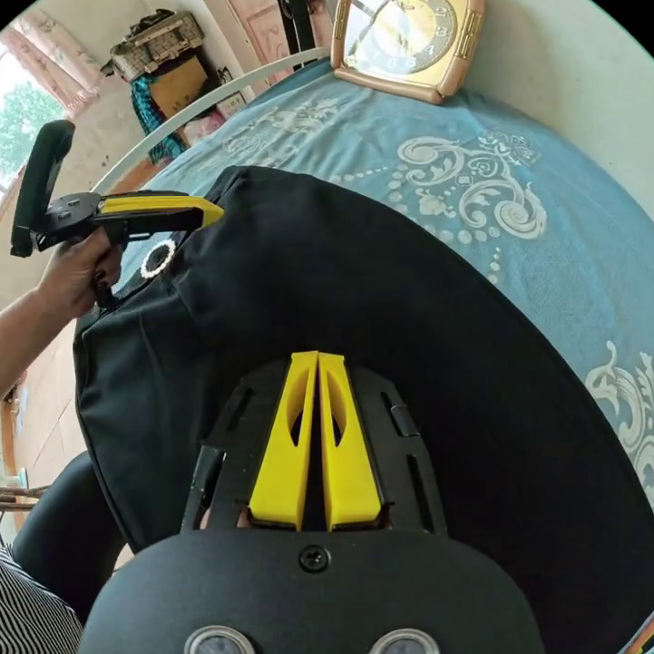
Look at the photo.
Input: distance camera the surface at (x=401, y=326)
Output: It's 26.4 cm away.
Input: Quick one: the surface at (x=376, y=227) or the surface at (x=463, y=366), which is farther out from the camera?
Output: The surface at (x=376, y=227) sits farther back.
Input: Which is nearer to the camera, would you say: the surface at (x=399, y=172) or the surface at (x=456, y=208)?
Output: The surface at (x=456, y=208) is in front.
